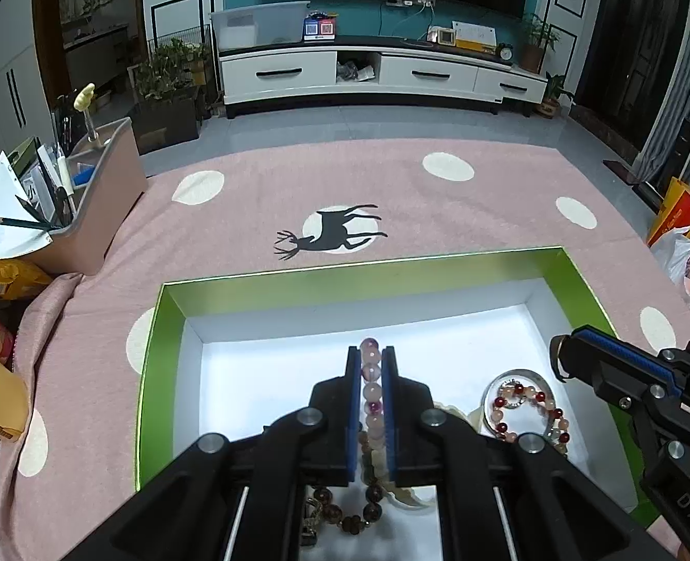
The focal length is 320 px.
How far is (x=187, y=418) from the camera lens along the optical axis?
0.167 metres

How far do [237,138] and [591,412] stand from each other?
1571mm

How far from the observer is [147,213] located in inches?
12.56

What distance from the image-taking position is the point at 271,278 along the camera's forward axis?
0.573 feet

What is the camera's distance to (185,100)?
3.958 feet

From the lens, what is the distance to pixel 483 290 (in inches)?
8.50

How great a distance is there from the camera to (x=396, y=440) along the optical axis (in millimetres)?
74

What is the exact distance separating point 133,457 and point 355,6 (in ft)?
6.805

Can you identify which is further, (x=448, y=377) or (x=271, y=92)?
(x=271, y=92)

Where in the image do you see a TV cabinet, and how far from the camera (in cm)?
(369,76), 149.1 cm

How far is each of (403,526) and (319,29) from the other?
1.840 meters

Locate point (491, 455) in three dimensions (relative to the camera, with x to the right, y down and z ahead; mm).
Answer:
(36, 45, 66)

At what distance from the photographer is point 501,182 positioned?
37.5cm

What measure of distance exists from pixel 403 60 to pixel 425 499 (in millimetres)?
1813

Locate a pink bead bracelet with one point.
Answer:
(372,392)

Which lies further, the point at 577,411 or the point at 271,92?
the point at 271,92

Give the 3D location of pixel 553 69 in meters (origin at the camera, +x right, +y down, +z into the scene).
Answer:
(1.579, -1.641, 1.643)

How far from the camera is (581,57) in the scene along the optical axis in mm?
1540

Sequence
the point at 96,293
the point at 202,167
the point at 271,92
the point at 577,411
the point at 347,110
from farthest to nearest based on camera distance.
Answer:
the point at 347,110 > the point at 271,92 > the point at 202,167 > the point at 96,293 > the point at 577,411

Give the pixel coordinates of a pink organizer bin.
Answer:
(95, 205)

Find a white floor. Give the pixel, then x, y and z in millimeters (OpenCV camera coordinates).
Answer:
(287, 376), at (-40, 65, 208)
